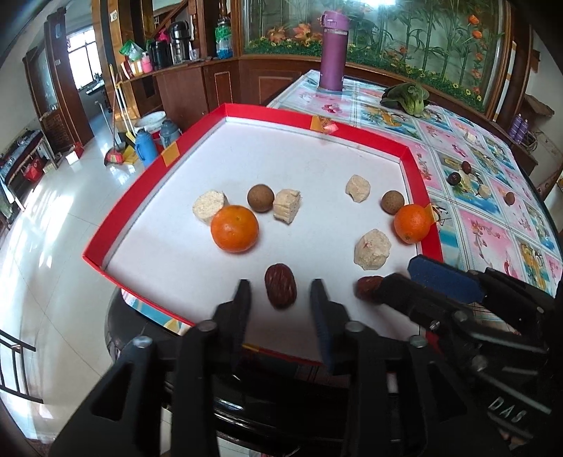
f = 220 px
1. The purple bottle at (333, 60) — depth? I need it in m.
0.391
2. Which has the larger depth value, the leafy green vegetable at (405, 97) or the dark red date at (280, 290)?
leafy green vegetable
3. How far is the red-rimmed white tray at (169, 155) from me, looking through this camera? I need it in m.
0.191
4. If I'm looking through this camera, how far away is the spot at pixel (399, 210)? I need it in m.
0.163
